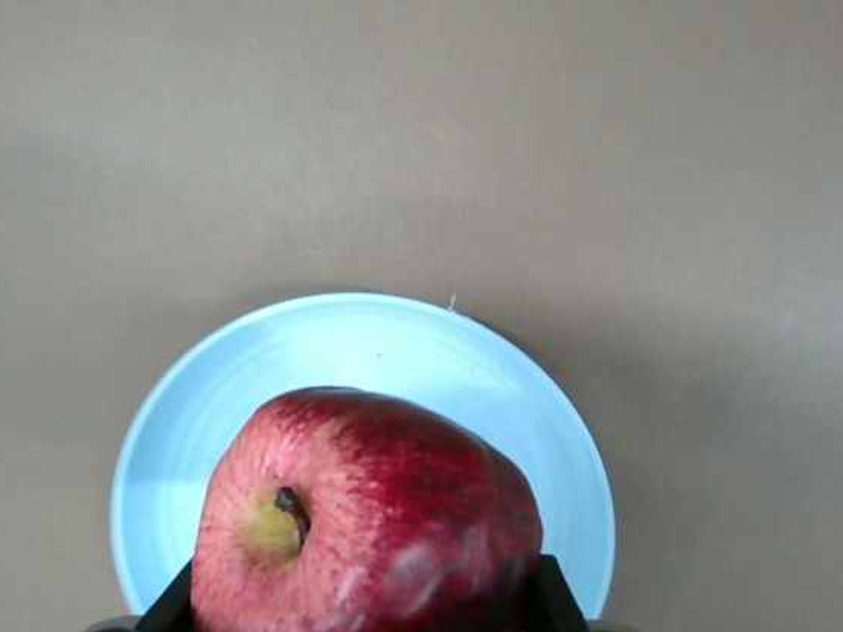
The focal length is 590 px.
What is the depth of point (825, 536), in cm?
25.0
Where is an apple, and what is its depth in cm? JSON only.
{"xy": [371, 536], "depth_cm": 10.9}
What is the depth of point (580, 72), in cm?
22.2
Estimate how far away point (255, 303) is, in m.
0.243
